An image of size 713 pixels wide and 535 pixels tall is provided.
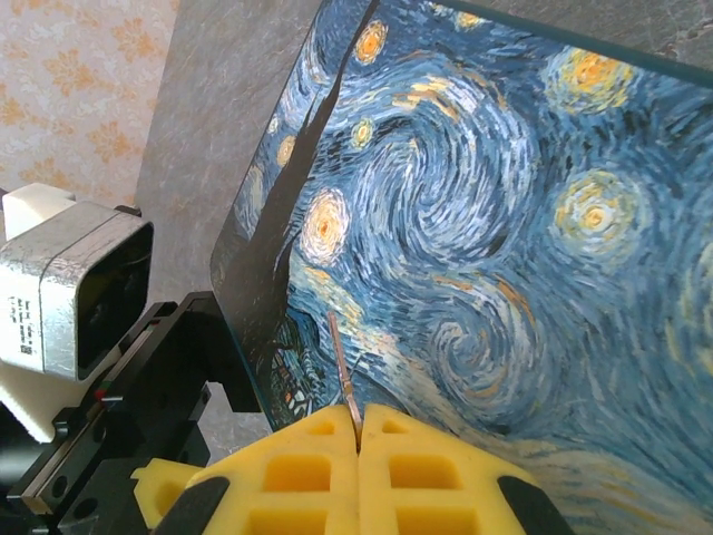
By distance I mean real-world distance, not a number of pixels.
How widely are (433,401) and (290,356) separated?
0.053 metres

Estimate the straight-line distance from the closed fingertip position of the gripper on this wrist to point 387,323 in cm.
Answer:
2.7

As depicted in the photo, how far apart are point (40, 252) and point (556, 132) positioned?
0.128m

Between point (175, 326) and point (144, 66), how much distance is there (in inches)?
22.55

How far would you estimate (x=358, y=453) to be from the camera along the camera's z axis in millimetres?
72

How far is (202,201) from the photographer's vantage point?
40.4 cm

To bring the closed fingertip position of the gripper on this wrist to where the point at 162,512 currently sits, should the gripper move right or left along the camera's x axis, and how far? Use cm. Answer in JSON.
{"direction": "left", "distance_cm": 5.6}

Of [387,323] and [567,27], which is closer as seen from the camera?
[387,323]

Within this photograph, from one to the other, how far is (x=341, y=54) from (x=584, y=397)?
0.117 metres

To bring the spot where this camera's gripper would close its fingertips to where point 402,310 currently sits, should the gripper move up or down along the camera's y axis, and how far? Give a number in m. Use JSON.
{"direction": "up", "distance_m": 0.024}

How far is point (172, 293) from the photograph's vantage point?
1.396ft

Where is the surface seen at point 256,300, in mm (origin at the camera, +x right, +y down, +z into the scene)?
(-37, 13, 154)

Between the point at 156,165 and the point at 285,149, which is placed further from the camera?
the point at 156,165

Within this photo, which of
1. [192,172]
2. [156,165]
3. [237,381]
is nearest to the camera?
[237,381]

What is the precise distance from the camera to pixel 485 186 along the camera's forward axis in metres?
0.091

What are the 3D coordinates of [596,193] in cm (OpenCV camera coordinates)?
(4.0, -1.2, 7.3)

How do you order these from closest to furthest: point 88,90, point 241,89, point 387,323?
1. point 387,323
2. point 241,89
3. point 88,90

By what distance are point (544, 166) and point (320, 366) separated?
78 millimetres

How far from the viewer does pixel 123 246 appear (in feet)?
0.428

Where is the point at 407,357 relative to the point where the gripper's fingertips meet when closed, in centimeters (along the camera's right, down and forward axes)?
(1.1, -1.3, 1.1)

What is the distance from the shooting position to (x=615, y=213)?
7.3 centimetres

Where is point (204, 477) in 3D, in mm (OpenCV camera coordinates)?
(-23, 32, 64)

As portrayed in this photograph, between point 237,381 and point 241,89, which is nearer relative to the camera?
point 237,381

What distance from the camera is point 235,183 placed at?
1.165ft

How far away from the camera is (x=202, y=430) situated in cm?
33.3

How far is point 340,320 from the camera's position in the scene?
4.74 inches

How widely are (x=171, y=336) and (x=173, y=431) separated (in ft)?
0.126
